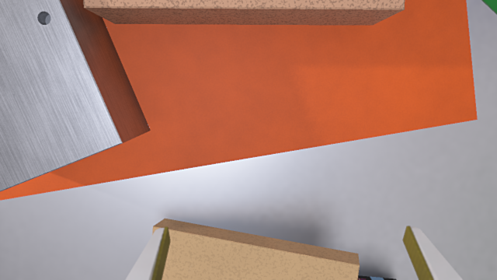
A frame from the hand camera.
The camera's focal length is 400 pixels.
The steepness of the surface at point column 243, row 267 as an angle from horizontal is 14 degrees.
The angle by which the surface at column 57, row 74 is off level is 0 degrees.
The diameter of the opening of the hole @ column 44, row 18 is 7 mm.
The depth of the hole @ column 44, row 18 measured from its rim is 8 mm.
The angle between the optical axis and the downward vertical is 7 degrees.
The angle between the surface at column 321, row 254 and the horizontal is 89 degrees.
